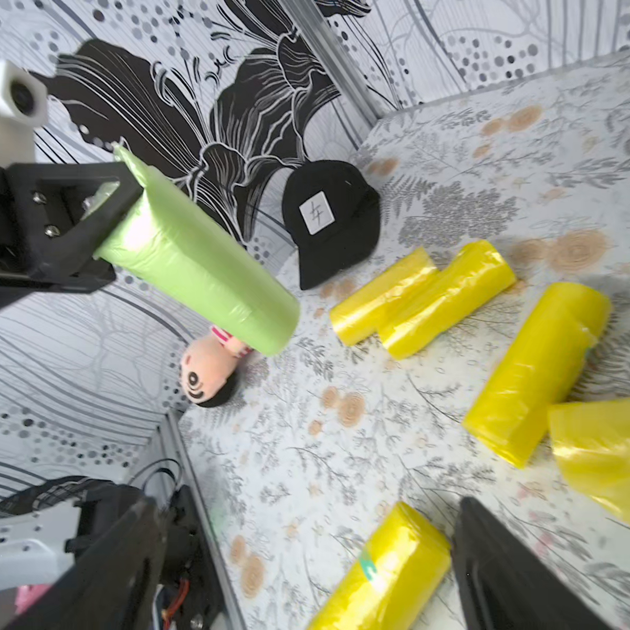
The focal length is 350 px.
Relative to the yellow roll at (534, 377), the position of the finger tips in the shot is lower.
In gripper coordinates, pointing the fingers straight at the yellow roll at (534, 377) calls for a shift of 6.4 in right and 2.5 in down.
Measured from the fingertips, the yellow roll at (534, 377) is 9.0 in away.
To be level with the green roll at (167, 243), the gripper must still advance 6.1 in.
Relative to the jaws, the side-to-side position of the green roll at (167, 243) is 3.6 in left.
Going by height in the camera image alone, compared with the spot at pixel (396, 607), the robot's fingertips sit higher.
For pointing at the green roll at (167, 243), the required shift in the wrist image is up.
